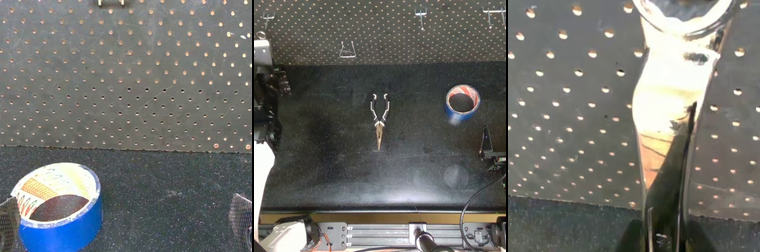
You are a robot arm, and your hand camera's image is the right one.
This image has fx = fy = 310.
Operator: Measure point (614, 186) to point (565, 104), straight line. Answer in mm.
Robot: Approximately 105 mm.
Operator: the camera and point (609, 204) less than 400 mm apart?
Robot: Yes
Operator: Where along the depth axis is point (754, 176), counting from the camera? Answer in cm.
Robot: It's about 22.6 cm away.
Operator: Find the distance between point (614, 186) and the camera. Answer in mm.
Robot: 287 mm from the camera.
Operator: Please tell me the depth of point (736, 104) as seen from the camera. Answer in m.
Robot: That's 0.175 m.
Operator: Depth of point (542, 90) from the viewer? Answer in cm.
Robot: About 20.8 cm from the camera.
